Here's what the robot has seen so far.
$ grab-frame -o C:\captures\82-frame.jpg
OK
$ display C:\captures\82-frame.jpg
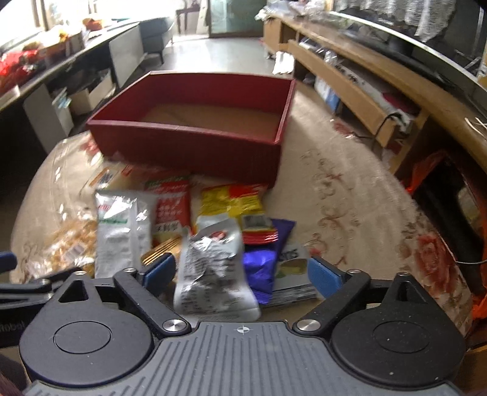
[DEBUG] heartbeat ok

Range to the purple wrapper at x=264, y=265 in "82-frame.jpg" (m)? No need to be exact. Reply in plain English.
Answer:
It's about 0.17 m away.
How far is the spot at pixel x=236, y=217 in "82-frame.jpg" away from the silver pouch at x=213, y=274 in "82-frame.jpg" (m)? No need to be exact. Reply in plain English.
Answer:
Close to 0.06 m.
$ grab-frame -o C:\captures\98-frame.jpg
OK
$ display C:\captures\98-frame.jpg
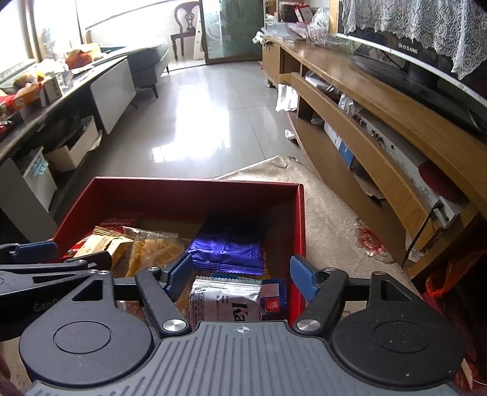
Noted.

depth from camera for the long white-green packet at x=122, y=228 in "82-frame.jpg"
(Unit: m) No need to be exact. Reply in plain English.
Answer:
0.18 m from the camera.
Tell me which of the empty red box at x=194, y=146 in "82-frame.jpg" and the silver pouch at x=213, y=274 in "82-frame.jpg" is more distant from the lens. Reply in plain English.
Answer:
My answer is the empty red box.
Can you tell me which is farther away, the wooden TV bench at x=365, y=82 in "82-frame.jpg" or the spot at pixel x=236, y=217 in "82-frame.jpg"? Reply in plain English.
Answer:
Looks like the wooden TV bench at x=365, y=82 in "82-frame.jpg".
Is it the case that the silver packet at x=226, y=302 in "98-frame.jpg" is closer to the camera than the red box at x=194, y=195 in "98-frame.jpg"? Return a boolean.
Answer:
true
